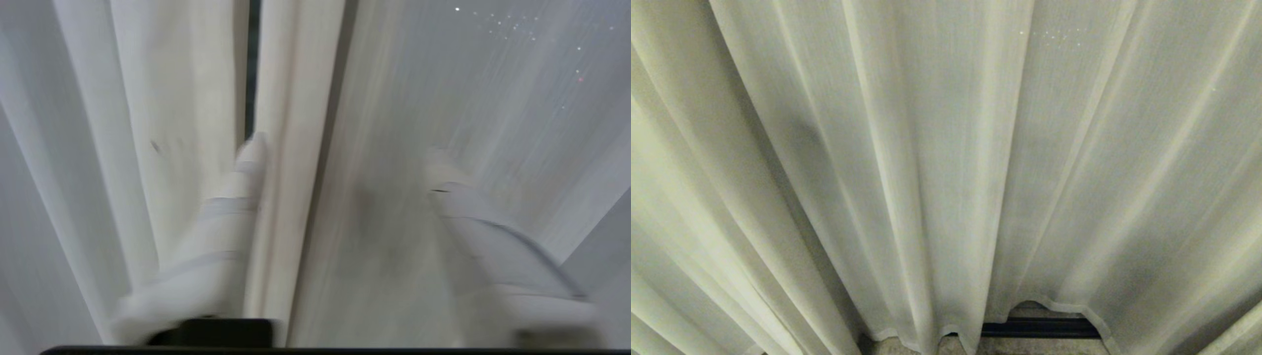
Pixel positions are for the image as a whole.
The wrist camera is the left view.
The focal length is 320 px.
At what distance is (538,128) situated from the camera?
1.520ft

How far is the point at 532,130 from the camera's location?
0.467m

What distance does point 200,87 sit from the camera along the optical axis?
16.58 inches

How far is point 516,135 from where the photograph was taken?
0.471 m

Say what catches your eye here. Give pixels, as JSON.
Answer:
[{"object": "thin dark slit", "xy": [252, 59]}, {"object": "curtains", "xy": [173, 98]}]

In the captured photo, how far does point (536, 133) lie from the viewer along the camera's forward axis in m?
0.464
